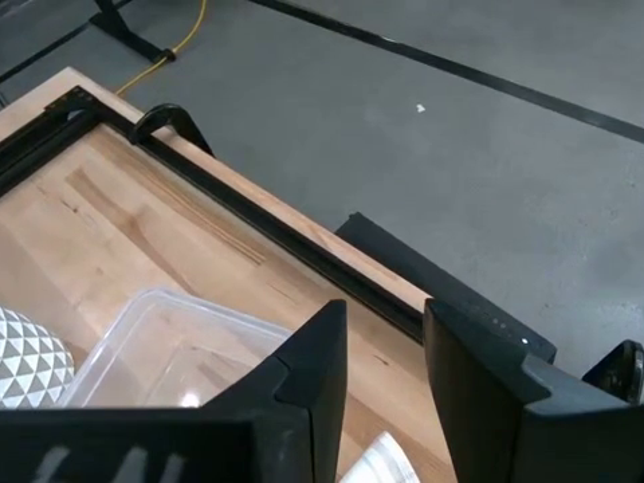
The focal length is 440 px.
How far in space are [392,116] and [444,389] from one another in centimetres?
180.9

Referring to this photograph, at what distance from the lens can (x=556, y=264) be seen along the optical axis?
4.269 ft

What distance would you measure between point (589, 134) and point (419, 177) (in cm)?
65.7

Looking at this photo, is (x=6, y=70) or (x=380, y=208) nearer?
(x=380, y=208)

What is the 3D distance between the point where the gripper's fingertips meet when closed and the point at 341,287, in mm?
313

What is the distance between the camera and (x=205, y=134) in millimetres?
1927

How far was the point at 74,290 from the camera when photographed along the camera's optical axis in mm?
485

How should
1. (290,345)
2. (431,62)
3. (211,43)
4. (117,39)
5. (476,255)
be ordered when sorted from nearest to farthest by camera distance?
(290,345) → (476,255) → (431,62) → (211,43) → (117,39)

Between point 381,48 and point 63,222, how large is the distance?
185.1cm

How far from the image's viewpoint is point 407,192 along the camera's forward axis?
1.558m

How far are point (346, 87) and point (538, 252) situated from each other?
110.2 centimetres

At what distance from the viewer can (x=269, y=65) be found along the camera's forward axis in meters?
2.133

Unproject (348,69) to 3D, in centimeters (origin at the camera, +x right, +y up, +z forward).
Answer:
(12.4, 79.8, 200.8)

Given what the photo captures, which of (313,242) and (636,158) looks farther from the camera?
(636,158)

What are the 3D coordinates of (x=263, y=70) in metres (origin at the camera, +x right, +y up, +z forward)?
(-0.279, 0.827, 2.121)

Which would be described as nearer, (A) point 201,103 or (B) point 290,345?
(B) point 290,345

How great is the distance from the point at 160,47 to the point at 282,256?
2.359 meters

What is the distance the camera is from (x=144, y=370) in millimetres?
414

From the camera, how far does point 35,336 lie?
1.295 feet

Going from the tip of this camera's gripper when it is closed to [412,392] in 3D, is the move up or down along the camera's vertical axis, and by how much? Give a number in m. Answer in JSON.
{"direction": "down", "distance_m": 0.107}

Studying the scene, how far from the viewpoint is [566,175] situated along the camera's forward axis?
1472 mm

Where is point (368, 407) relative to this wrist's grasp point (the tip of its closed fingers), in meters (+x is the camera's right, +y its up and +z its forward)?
(0.021, -0.119, 0.251)

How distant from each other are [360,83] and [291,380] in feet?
6.616

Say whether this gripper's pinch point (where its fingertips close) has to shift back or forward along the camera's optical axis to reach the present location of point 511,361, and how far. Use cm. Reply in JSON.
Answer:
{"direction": "back", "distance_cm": 3.9}

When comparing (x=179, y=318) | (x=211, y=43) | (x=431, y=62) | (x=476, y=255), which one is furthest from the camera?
(x=211, y=43)

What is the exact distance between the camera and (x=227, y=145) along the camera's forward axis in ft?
6.127

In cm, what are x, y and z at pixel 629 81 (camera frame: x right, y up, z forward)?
(123.4, 64.3, 165.5)
